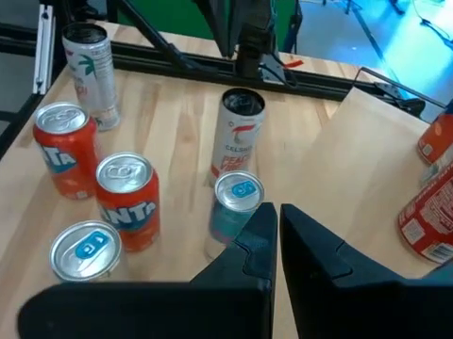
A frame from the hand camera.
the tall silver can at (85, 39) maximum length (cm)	15.8
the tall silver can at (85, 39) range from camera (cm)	39.9
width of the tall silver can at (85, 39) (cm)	5.4
